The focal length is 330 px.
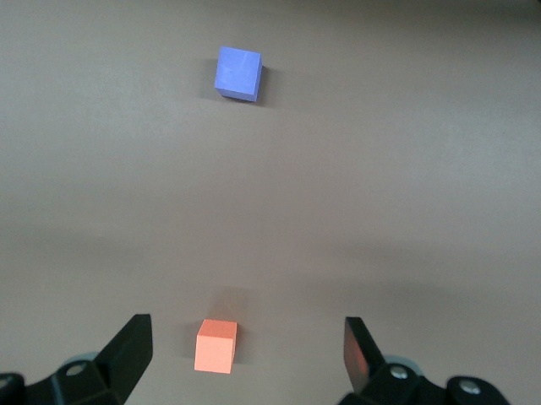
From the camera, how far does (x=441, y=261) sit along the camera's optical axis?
1.899 feet

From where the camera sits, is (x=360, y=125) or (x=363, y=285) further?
(x=363, y=285)

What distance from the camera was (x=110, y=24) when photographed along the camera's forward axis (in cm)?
52.6

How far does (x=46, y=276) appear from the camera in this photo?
0.583 meters

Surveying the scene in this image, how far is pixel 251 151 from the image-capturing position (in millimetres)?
553

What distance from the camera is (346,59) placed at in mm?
533

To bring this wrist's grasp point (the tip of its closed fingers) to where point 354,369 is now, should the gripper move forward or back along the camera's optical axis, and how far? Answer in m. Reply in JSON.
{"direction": "back", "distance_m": 0.033}

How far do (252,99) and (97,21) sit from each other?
28.3 cm

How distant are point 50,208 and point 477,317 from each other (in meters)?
0.789

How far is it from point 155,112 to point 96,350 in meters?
0.450

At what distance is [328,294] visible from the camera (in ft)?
1.928

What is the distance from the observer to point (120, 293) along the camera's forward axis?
58.8 cm

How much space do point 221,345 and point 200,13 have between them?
54.4 centimetres

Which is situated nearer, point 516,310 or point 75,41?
point 75,41

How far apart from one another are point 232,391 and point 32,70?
0.664m

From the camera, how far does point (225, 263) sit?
0.580 metres

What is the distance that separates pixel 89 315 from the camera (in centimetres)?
59.4

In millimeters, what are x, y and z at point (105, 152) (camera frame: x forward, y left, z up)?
(553, 285, 88)

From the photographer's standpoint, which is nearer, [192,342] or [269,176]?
[269,176]

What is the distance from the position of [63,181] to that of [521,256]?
0.814 meters

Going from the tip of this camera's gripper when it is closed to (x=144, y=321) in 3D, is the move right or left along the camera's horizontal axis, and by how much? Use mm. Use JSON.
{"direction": "left", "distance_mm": 45}

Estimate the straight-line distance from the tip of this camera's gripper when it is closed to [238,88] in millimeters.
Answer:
391

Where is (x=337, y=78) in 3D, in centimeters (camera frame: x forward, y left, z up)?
(53.7, -10.7, 20.6)

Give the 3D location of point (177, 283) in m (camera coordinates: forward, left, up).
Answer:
(0.585, 0.171, -0.142)

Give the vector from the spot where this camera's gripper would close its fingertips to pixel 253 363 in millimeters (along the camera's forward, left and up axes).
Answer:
(443, 25, -238)
